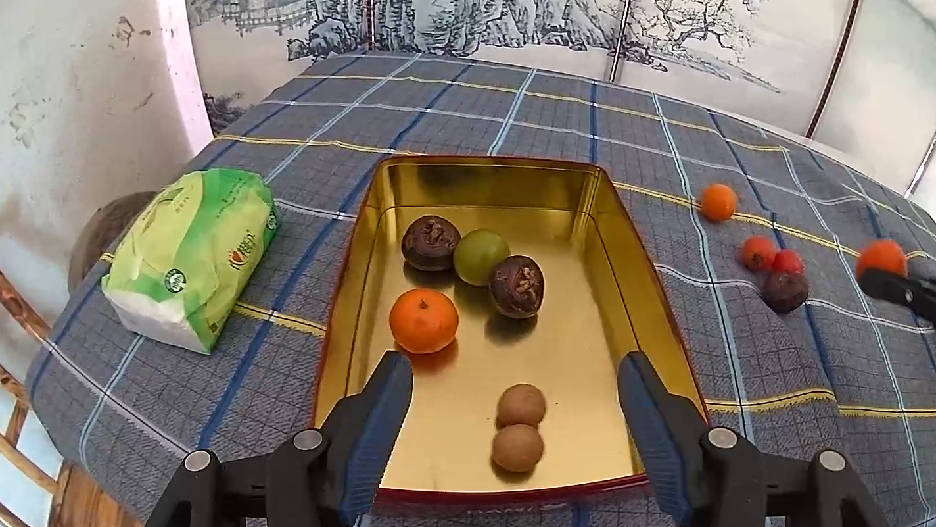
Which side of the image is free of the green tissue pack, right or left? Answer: right
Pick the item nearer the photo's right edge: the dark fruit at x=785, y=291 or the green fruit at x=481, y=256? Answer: the dark fruit
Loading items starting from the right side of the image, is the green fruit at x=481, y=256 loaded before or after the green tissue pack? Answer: before
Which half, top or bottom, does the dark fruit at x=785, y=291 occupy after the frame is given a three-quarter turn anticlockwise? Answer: bottom
